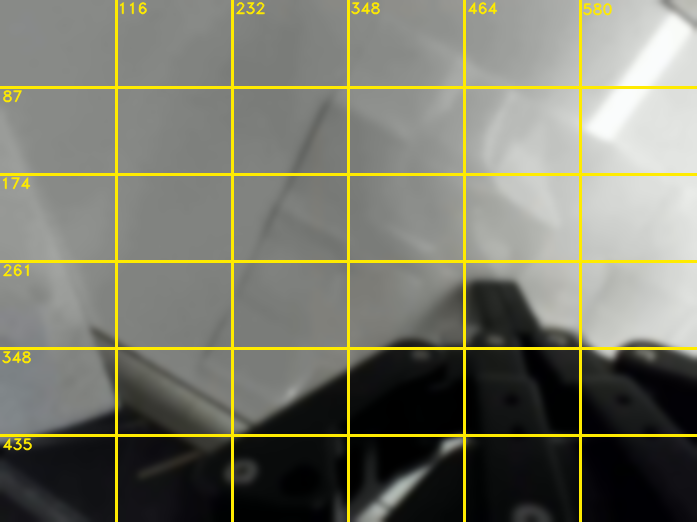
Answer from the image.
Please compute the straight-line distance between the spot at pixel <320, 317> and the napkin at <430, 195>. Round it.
~2 inches.

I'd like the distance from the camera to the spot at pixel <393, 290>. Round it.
~7 inches.

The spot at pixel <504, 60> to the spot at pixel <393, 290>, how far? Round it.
~3 inches.

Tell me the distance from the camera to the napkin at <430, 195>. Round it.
~6 inches.

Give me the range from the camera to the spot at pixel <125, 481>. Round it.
~18 inches.

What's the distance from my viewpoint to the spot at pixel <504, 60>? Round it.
~6 inches.

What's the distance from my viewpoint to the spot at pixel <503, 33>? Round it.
~6 inches.

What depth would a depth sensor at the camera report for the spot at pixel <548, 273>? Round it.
~6 inches.

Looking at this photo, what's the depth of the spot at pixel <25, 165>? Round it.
~7 inches.

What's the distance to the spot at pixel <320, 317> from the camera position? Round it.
~7 inches.

